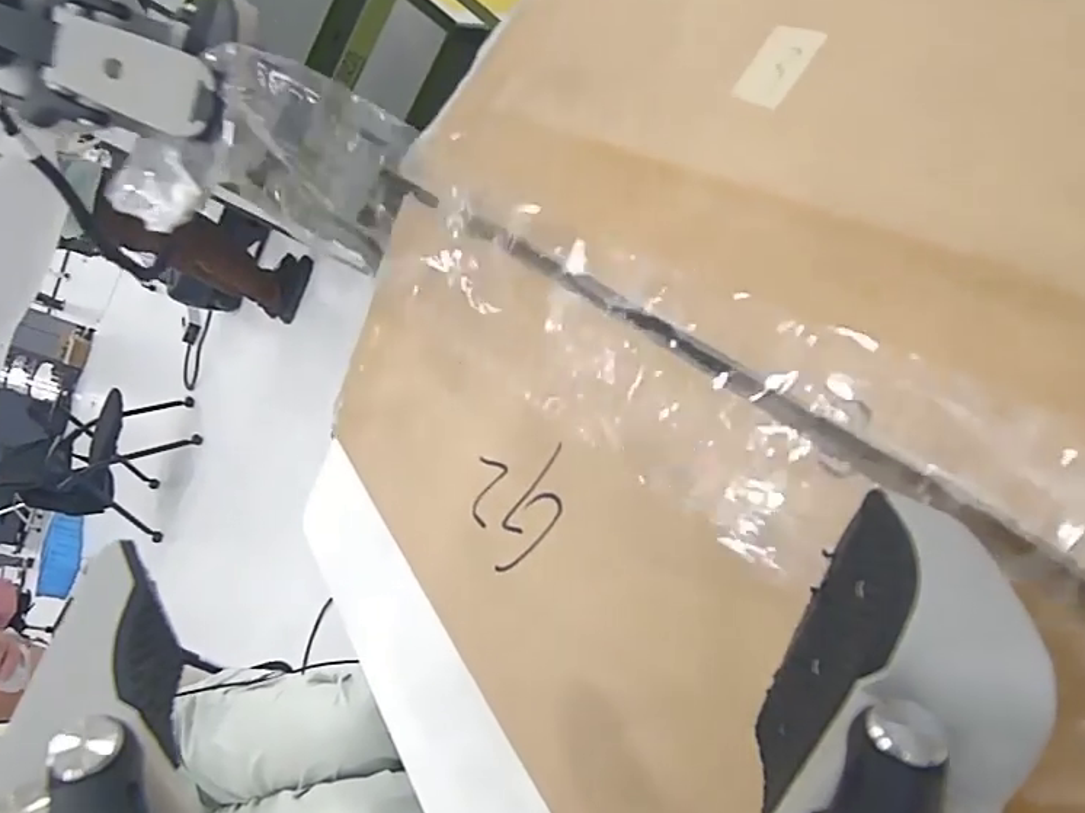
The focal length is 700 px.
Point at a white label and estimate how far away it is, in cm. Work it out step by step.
Position in the image: (786, 51)
Edge pixels: (752, 104), (803, 30)
Size in the image = √((803 − 752)² + (104 − 30)²) = 90 px
Real size ≈ 2.0 cm
Distance = focal length × real size ÷ size in the image = 700 × 2.0 ÷ 90 = 15.6 cm
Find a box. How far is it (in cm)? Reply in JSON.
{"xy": [1063, 199], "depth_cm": 10.9}
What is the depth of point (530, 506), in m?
0.212
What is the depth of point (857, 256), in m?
0.136
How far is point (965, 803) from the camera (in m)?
0.073
